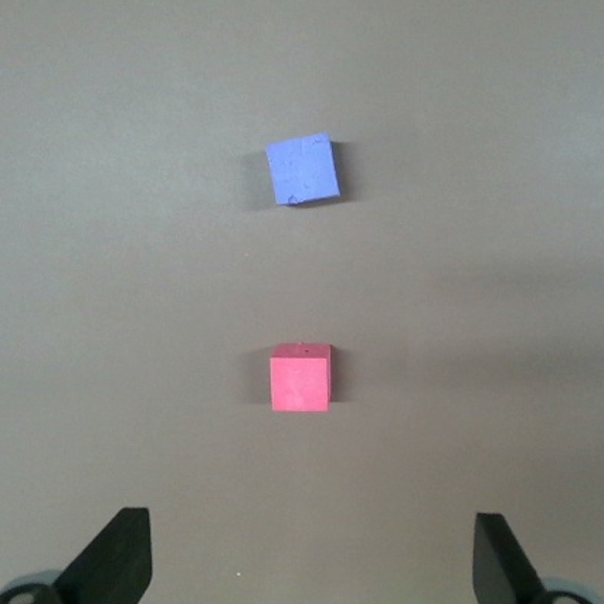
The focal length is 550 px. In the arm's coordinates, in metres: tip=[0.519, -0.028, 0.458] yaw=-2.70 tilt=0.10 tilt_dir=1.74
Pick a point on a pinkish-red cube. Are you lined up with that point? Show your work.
Pinkish-red cube: pixel (301, 377)
Where the gripper would land: (349, 316)
Error right in the picture ≈ -0.051 m
Error up in the picture ≈ -0.057 m
Picture right, in the arm's axes = (cos(yaw), sin(yaw)) = (cos(-2.70), sin(-2.70)) = (-0.904, -0.427)
Picture up, in the arm's axes = (-sin(yaw), cos(yaw)) = (0.427, -0.904)
Move = error right × picture right + error up × picture up = -0.051 × (-0.904, -0.427) + (-0.057) × (0.427, -0.904) = (0.022, 0.073) m
Target = tip + move = (0.519, -0.028) + (0.022, 0.073) = (0.541, 0.045) m
Distance to move = √(0.022² + 0.073²) = 0.076 m
Lined up (within 0.02 m)? 0.076 ≥ 0.02, so no
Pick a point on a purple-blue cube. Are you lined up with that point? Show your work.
Purple-blue cube: pixel (302, 172)
Where the gripper would land: (349, 316)
Error right in the picture ≈ -0.040 m
Error up in the picture ≈ 0.152 m
Picture right, in the arm's axes = (cos(yaw), sin(yaw)) = (cos(-2.70), sin(-2.70)) = (-0.904, -0.427)
Picture up, in the arm's axes = (-sin(yaw), cos(yaw)) = (0.427, -0.904)
Move = error right × picture right + error up × picture up = -0.040 × (-0.904, -0.427) + 0.152 × (0.427, -0.904) = (0.101, -0.120) m
Target = tip + move = (0.519, -0.028) + (0.101, -0.120) = (0.620, -0.148) m
Distance to move = √(0.101² + (-0.120)²) = 0.157 m
Lined up (within 0.02 m)? 0.157 ≥ 0.02, so no
